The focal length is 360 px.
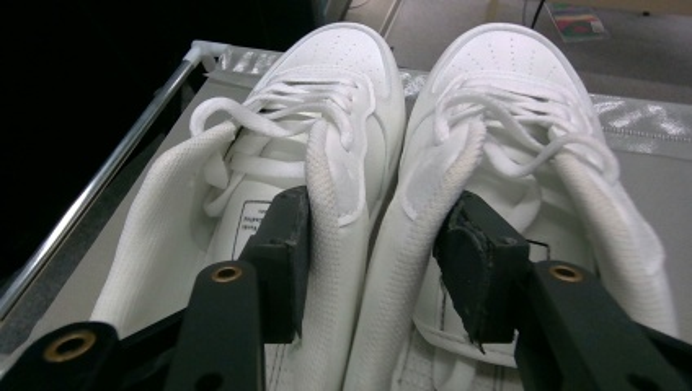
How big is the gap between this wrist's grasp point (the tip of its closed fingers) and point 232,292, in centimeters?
5.8

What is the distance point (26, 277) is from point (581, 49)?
1723 millimetres

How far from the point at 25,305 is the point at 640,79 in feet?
5.592

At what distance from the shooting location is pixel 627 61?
131.7 cm

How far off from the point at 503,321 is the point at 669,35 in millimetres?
1893

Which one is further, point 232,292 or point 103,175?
point 103,175

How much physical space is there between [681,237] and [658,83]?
1.443 metres

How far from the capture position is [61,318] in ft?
0.638

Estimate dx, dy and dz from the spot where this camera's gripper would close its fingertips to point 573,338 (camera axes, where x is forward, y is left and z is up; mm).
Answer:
(-59, -26, -15)

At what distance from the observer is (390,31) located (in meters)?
1.375

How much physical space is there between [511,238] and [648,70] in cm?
167.9

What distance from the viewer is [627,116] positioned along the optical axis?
24.0 centimetres

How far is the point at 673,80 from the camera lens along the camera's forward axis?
1.242 meters

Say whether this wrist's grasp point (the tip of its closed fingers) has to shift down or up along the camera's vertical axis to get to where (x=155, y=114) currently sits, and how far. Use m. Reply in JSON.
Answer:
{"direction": "up", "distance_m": 0.071}

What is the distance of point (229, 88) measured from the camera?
1.027 ft

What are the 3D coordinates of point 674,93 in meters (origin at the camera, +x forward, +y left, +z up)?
(1.212, -1.132, 0.349)

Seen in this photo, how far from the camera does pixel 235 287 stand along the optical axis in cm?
6.5

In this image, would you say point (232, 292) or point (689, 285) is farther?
point (689, 285)

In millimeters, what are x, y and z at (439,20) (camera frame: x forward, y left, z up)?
(1378, -369, 684)

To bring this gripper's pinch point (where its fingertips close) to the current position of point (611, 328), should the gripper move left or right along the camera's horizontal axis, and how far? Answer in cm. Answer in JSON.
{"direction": "right", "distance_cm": 3.3}

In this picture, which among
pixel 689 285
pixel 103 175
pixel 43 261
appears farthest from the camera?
pixel 103 175

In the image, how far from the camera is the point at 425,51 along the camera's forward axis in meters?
1.289

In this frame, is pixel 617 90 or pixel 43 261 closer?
pixel 43 261

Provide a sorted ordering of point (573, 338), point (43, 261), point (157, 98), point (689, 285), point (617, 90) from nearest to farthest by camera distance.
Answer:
1. point (573, 338)
2. point (689, 285)
3. point (43, 261)
4. point (157, 98)
5. point (617, 90)

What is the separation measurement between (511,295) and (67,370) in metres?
0.077

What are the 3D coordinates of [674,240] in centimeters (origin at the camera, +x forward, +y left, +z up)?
(20.3, -19.0, -2.6)

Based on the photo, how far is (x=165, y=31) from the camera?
1.092 meters
